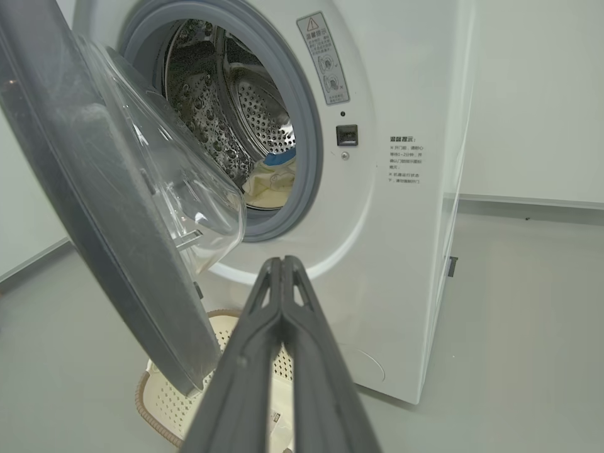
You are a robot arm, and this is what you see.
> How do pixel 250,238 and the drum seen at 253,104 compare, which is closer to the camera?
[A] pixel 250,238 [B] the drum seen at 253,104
A
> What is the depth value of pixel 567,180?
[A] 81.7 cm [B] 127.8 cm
A
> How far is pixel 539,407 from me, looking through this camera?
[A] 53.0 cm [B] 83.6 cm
A
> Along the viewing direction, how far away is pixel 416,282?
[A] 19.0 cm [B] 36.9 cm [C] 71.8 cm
B
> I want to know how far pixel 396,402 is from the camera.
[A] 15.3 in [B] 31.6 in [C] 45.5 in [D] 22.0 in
D
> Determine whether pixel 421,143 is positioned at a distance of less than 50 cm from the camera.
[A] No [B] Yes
B
